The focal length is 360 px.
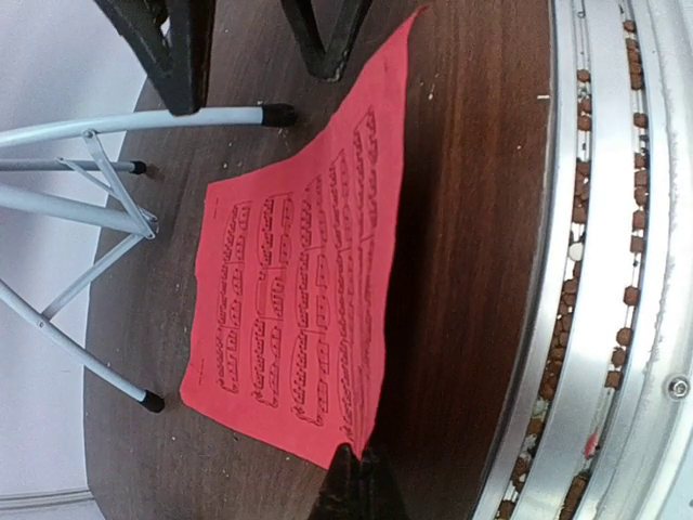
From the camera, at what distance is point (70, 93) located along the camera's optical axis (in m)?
0.482

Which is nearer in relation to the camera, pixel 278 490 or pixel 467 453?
pixel 467 453

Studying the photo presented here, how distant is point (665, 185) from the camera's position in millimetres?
121

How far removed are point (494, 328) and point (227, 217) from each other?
233 mm

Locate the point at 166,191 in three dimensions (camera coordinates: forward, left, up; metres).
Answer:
(0.395, 0.230, 0.096)

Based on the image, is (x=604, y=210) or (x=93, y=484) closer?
(x=604, y=210)

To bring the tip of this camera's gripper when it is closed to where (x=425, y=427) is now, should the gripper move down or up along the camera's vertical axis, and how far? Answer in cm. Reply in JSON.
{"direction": "down", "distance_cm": 2.9}

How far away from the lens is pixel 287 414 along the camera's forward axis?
227mm

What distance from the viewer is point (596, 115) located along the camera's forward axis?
5.69 inches

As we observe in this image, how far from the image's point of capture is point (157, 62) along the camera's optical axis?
3.72 inches

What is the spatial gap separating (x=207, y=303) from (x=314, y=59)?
21.9 cm

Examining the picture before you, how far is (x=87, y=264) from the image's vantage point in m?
0.571

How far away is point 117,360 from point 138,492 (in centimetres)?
19.2

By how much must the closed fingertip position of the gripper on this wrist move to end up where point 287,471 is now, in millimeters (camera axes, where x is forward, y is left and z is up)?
(133, 49, -88)

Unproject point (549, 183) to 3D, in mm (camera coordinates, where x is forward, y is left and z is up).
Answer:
(157, -94, 42)

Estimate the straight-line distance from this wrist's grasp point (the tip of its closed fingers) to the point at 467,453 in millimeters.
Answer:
95

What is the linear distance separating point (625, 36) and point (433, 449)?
25.0 cm

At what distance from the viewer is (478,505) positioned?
0.152m

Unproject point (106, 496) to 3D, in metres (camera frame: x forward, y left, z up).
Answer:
(0.472, 0.459, -0.415)

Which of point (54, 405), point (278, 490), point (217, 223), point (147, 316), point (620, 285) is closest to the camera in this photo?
point (620, 285)

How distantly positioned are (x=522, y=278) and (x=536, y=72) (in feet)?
0.380

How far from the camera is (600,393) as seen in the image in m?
0.131

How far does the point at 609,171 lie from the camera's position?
0.457 ft

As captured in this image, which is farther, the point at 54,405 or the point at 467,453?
the point at 54,405

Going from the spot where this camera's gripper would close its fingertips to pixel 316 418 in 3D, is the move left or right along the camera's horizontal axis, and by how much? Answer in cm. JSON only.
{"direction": "left", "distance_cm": 2.5}

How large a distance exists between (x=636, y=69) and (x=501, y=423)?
0.196 meters

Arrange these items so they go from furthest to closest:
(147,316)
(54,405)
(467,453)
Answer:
(54,405), (147,316), (467,453)
